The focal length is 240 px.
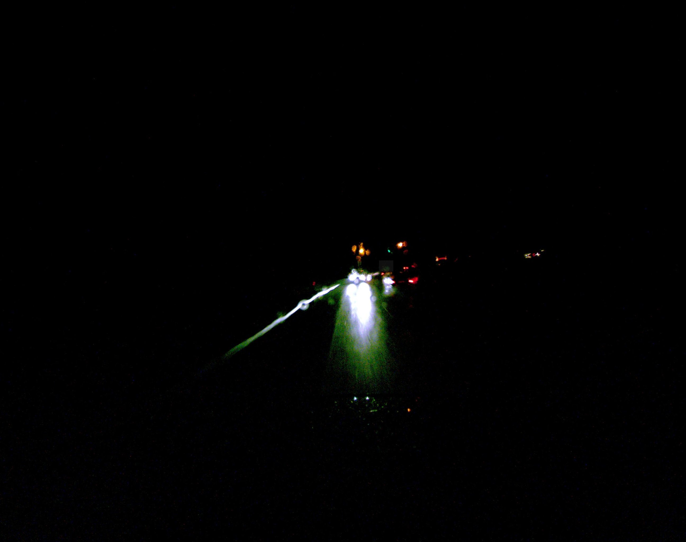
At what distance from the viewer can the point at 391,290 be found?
17.3 meters

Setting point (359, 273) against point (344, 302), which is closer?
point (344, 302)

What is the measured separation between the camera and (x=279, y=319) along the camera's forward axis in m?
8.22

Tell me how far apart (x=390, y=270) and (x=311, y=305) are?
33.5 meters

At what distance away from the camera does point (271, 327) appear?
7.12 meters

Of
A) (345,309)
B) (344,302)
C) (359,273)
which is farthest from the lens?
(359,273)

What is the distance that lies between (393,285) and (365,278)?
53.1 feet

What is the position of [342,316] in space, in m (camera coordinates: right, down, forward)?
(-0.09, 1.63, 9.24)

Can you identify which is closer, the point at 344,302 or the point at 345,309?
the point at 345,309

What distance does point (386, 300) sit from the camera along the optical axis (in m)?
12.7

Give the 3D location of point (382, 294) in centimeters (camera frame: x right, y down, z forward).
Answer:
(246, 137, 1558)

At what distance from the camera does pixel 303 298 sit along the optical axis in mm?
14529

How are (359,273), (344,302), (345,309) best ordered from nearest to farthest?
(345,309) → (344,302) → (359,273)

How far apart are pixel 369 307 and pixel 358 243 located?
70.1 meters

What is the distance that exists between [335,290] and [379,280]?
14.1 metres

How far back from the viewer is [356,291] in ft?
61.5

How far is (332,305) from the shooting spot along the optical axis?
12.0m

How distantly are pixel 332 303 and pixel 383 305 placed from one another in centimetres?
299

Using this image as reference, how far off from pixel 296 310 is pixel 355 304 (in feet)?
9.94

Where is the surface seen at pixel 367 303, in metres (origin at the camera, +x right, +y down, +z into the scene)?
(1.13, 1.47, 11.76)

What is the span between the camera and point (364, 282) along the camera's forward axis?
3120cm

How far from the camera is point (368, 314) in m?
8.85
